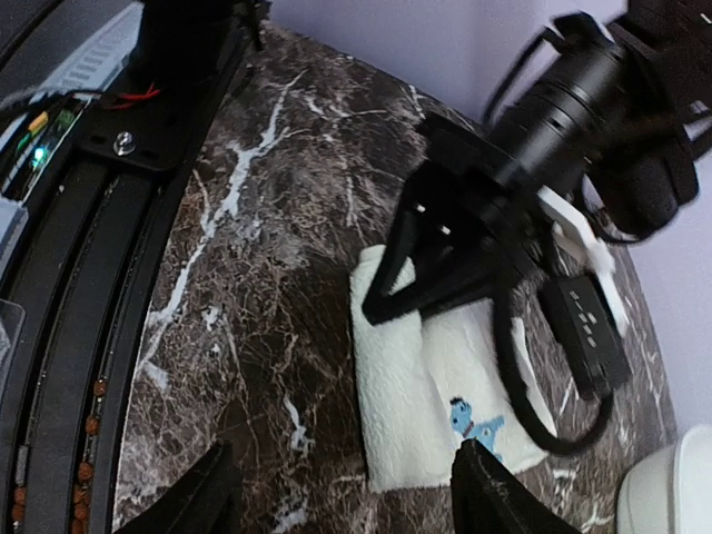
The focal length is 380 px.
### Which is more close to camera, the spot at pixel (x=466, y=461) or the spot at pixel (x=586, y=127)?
The spot at pixel (x=466, y=461)

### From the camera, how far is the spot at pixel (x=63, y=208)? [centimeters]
16.5 cm

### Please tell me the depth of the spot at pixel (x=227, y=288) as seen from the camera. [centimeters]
19.5 cm

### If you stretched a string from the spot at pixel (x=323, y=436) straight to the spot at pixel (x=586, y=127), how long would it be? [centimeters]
20.2 cm

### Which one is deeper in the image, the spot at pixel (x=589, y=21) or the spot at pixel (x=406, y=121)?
The spot at pixel (x=406, y=121)

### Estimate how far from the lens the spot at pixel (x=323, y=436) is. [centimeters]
18.2 cm

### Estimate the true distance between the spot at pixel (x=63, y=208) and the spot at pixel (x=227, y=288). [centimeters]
10.4 cm

